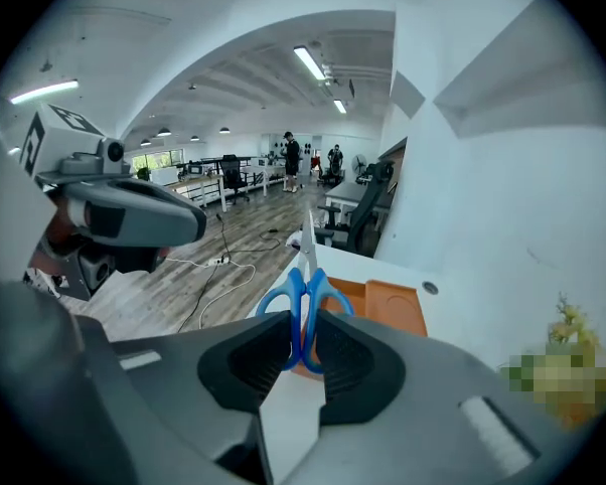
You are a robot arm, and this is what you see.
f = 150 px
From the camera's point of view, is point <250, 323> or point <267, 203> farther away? point <267, 203>
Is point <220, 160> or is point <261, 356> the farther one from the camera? point <220, 160>
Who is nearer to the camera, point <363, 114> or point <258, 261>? point <258, 261>
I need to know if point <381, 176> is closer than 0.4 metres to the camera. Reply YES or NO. NO
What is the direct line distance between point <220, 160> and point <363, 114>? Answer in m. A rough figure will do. 4.5 metres
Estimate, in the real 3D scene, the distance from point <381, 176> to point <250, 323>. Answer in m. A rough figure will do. 1.1 metres
